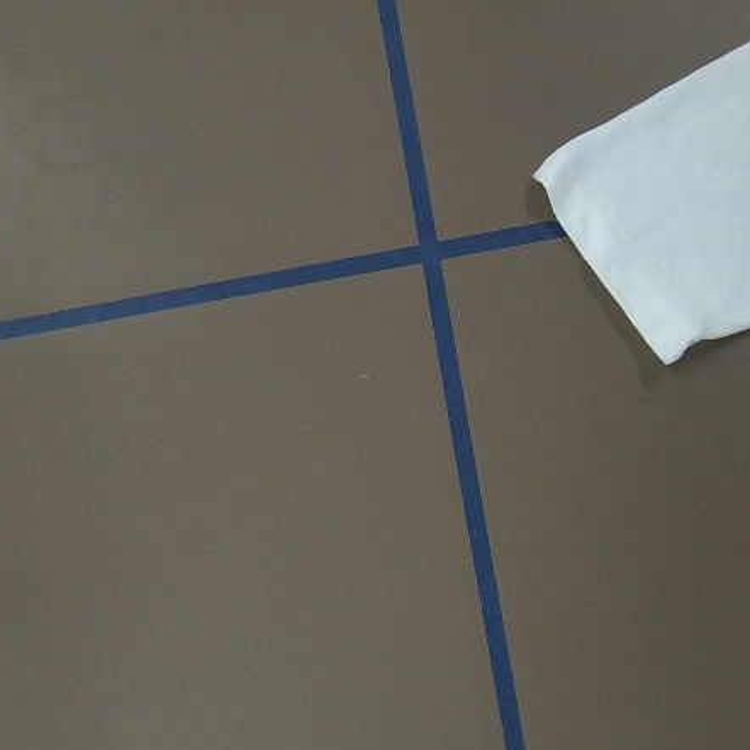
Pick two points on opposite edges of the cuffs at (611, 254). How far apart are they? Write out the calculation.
Actual size: about 12.3 cm
Edges: (543, 165), (684, 350)
Size in the image = sqrt((684 - 543)^2 + (350 - 165)^2) = 233 px
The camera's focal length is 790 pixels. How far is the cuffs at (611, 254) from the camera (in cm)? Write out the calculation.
Depth = focal length * actual size / size in the image = 790 * 12.3 / 233 = 41.7 cm
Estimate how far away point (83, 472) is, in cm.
43.4
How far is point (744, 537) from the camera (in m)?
0.412
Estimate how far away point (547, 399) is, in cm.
42.1
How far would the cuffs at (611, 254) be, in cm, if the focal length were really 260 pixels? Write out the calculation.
Depth = focal length * actual size / size in the image = 260 * 12.3 / 233 = 13.7 cm
